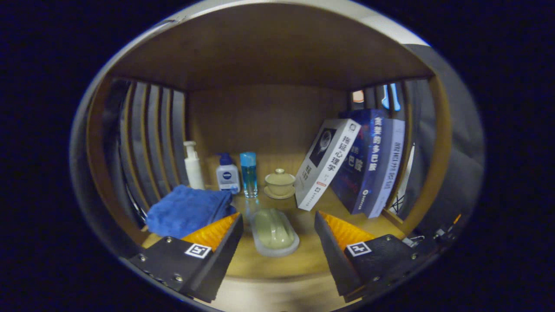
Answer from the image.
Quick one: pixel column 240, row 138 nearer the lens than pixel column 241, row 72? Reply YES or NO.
NO
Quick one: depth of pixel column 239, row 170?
Its depth is about 16.2in.
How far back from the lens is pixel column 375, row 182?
That's 9.6in.
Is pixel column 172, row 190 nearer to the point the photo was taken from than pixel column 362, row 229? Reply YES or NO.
NO
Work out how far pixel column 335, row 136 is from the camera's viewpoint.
I'd say 11.1in.
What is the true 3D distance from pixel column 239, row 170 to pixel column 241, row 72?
It's about 12.3in.
